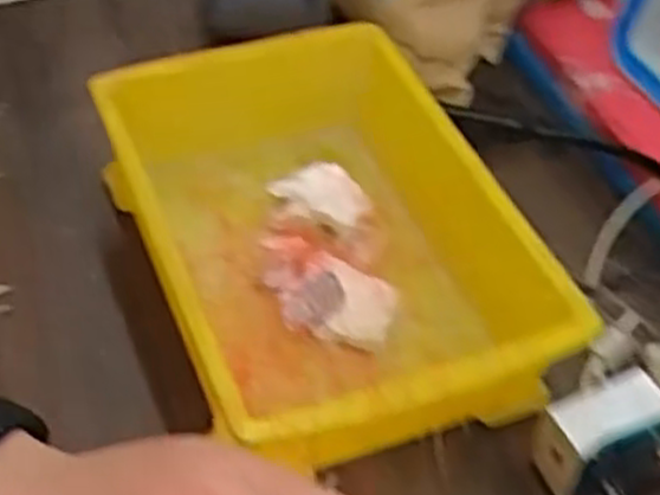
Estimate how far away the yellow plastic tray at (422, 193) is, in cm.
49.7
